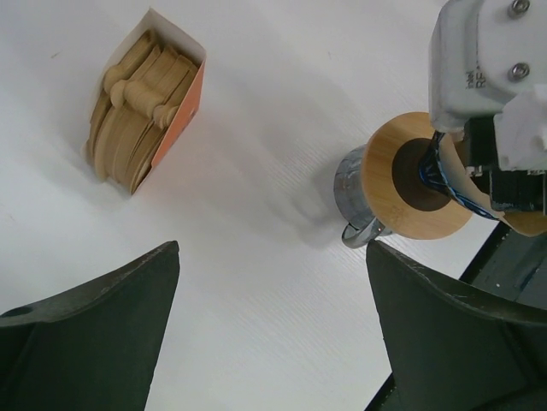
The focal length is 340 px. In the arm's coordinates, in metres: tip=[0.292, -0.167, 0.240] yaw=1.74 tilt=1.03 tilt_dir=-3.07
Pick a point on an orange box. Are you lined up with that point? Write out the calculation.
Orange box: at (169, 33)
Going straight down, the gripper lands at: (241, 253)
Gap right in the image: about -0.067 m
Gap up in the image: about 0.171 m
Image right, in the arm's axes = (cos(yaw), sin(yaw)) = (cos(1.74), sin(1.74)) = (-0.168, 0.986)
Image up, in the arm's axes = (-sin(yaw), cos(yaw)) = (-0.986, -0.168)
Move = gap right * image right + gap up * image up = -0.067 * (-0.168, 0.986) + 0.171 * (-0.986, -0.168) = (-0.157, -0.095) m
Goal = tip + move = (0.292, -0.167) + (-0.157, -0.095) = (0.135, -0.262) m
Distance to move = sqrt((-0.157)^2 + (-0.095)^2) = 0.184 m
Lined up (within 0.02 m)? 0.184 >= 0.02, so no
